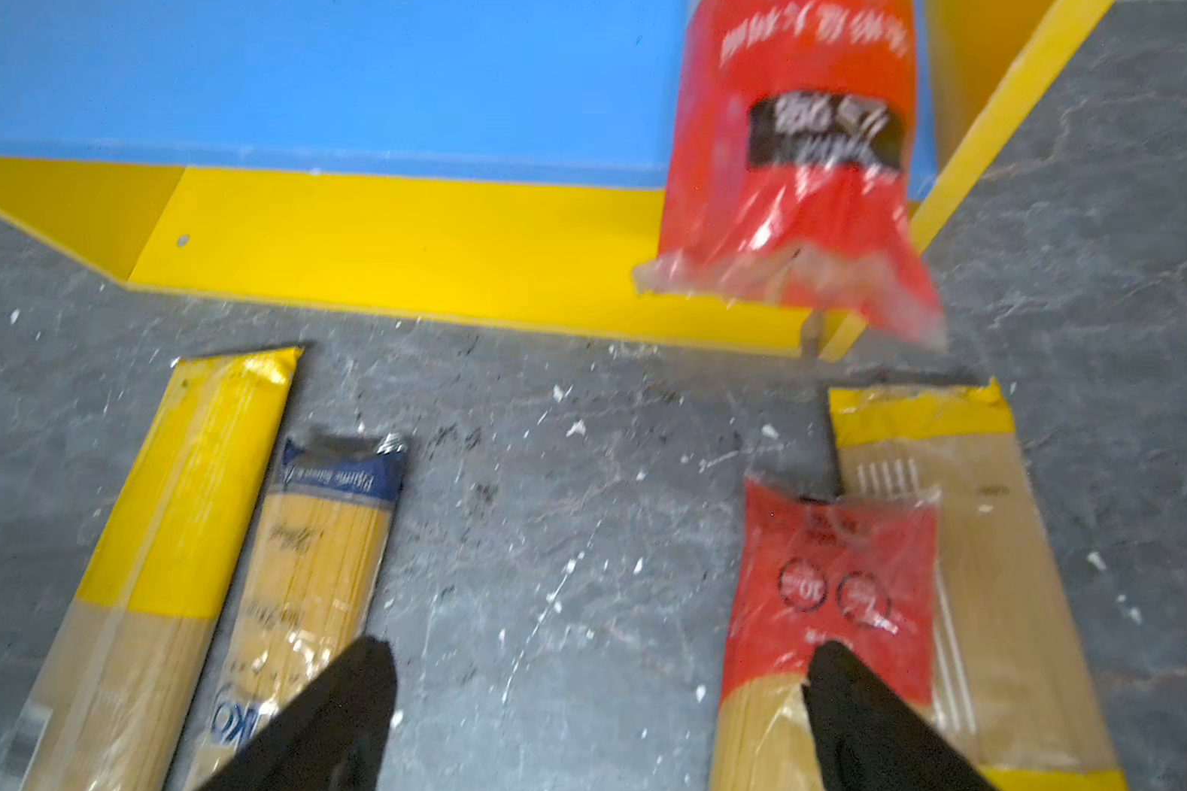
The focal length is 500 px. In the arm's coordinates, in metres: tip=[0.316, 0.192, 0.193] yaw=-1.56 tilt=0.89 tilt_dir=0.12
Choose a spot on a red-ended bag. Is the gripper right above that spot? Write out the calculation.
Red-ended bag: pixel (783, 223)
Where the gripper would land: (638, 628)
Offset right in the picture ≈ 0.048 m
Offset up in the picture ≈ 0.089 m
Picture right, in the arm's axes = (cos(yaw), sin(yaw)) = (cos(-1.56), sin(-1.56)) = (0.011, -1.000)
Picture up, in the arm's axes = (-sin(yaw), cos(yaw)) = (1.000, 0.011)
Move = offset right × picture right + offset up × picture up = 0.048 × (0.011, -1.000) + 0.089 × (1.000, 0.011) = (0.090, -0.047) m
Goal = tip + move = (0.316, 0.192) + (0.090, -0.047) = (0.406, 0.145) m
Distance to move = √(0.090² + (-0.047)²) = 0.102 m
Lined up (within 0.02 m)? 0.102 ≥ 0.02, so no
